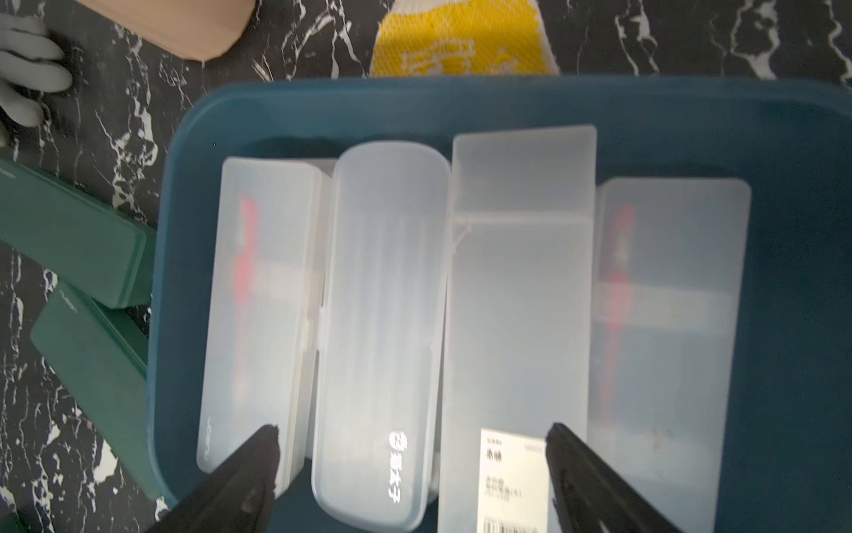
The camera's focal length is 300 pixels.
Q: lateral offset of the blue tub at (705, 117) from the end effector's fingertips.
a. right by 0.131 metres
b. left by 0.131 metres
a.
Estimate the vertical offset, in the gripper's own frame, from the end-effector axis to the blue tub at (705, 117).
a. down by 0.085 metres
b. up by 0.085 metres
b.
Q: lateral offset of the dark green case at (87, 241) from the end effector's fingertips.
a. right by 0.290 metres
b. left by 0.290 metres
b.
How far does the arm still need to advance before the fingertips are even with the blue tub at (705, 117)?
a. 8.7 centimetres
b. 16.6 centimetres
a.
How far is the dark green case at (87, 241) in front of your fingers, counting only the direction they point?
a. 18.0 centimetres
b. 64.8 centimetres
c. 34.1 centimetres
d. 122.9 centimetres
a.
